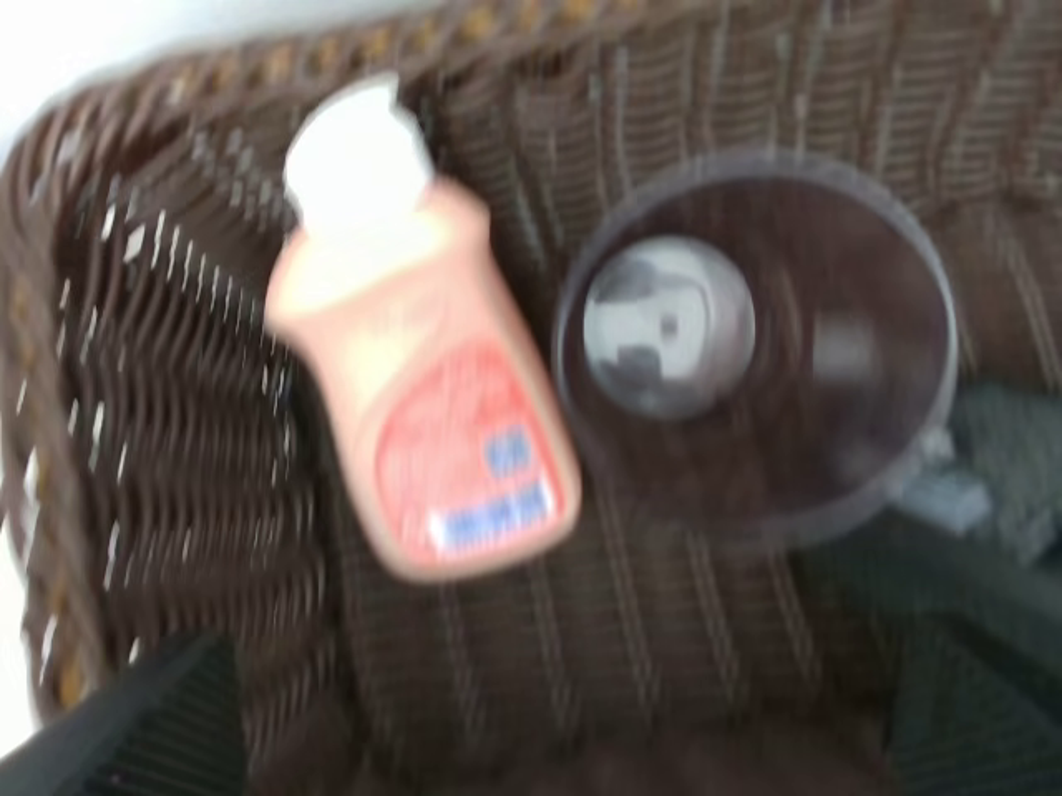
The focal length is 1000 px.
Q: Which is it in the photo: is the pink bottle up or down from the basket at (175,504)?
[1] down
[2] up
A: [2]
Q: Does the pink bottle measure under 2 cm across?
[1] No
[2] Yes
A: [1]
Q: Taking the basket at (175,504) as the fixed target, in which direction, right or left, must the pink bottle travel within the frame?
[1] right
[2] left
A: [2]
